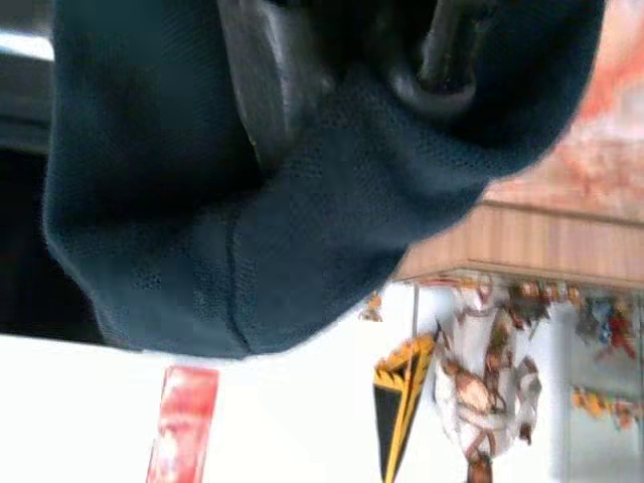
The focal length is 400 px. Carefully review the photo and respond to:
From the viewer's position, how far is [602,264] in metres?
0.918

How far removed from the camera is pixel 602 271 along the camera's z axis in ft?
3.004

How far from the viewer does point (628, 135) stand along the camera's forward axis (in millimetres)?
496

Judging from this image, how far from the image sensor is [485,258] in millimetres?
883

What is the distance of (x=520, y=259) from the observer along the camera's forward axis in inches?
35.20

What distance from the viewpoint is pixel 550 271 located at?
2.954 ft

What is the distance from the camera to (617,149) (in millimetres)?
535

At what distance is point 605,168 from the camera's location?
593 millimetres
